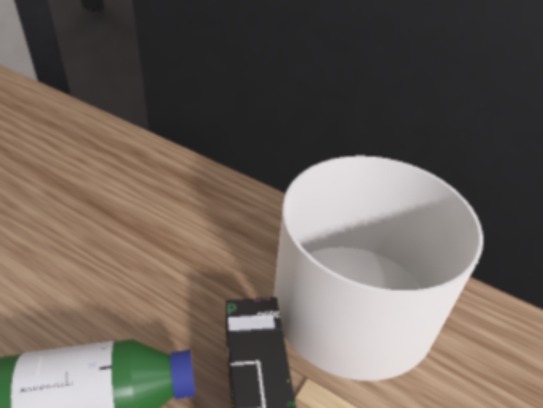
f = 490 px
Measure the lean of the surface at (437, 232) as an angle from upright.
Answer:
0°.
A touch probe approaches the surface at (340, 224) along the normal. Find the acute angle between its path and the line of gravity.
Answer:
90°.
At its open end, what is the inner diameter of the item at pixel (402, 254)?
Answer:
0.128 m.
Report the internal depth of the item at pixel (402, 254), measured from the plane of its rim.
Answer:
0.100 m.
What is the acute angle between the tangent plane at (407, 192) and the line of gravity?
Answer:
0°.
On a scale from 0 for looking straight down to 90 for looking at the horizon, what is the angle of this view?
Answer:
48°.
